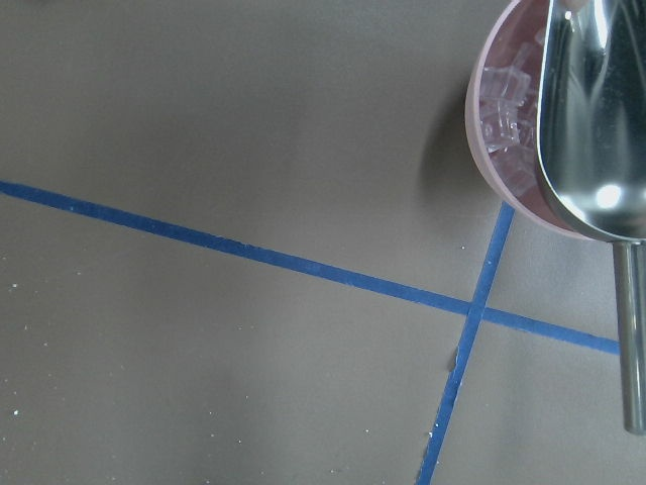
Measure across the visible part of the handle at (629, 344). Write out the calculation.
True span: about 9.2 cm
Opposite edges: (629, 243), (629, 430)
Apparent span = 430 - 243 = 187 px
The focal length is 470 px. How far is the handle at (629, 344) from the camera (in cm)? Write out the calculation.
Distance = focal length * true span / apparent span = 470 * 9.2 / 187 = 23.1 cm
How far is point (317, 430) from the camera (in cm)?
33.6
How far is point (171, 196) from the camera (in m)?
0.32
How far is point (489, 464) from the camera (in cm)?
34.4
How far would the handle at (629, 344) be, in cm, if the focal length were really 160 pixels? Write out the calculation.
Distance = focal length * true span / apparent span = 160 * 9.2 / 187 = 7.9 cm
